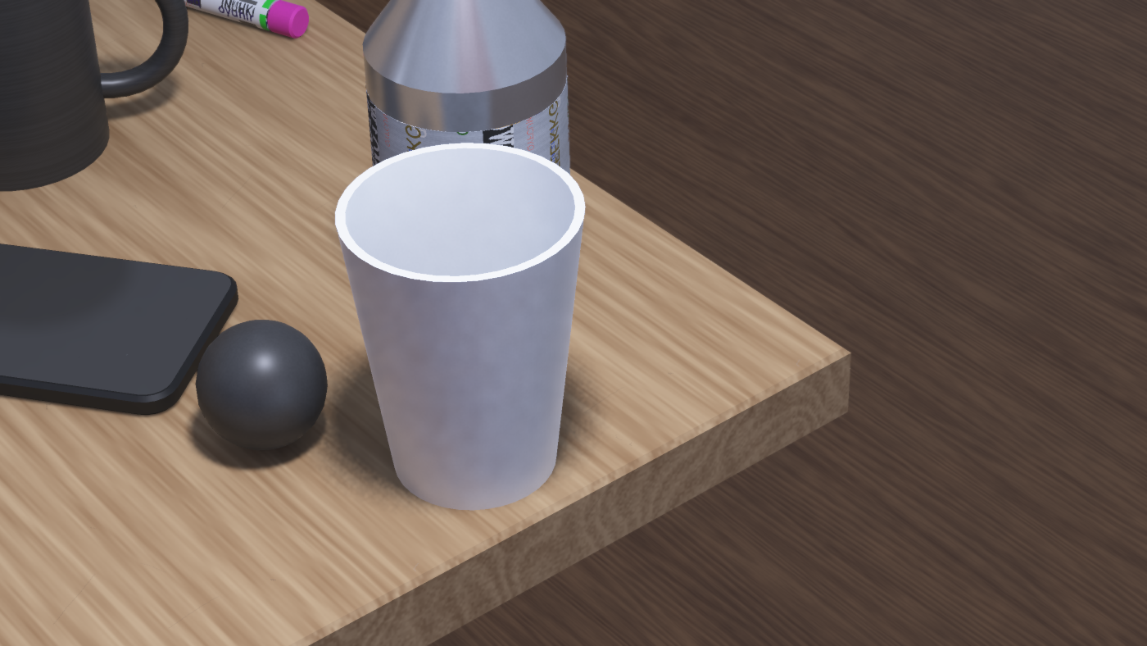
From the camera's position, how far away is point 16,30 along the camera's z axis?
0.905 meters

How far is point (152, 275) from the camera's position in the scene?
881 millimetres

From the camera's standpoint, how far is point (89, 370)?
837 mm

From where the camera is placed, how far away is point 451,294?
72.3 cm

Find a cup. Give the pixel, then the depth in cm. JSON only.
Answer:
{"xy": [466, 334], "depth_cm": 73.3}

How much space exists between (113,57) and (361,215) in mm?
297

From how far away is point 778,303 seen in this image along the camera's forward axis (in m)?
2.290

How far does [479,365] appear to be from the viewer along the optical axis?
2.436 ft

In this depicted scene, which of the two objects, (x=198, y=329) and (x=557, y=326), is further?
(x=198, y=329)

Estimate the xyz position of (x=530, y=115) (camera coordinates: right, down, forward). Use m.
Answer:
(-0.014, -0.068, 0.809)

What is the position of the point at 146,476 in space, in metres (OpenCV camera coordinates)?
(-0.139, 0.050, 0.803)

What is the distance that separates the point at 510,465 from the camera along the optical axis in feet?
2.546

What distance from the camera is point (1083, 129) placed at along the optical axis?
8.272ft

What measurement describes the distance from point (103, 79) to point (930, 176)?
1.592 m

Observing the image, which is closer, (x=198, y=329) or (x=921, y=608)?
(x=198, y=329)

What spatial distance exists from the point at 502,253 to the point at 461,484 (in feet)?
0.249

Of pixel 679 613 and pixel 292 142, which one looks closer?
pixel 292 142

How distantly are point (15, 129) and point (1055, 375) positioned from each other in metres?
1.422
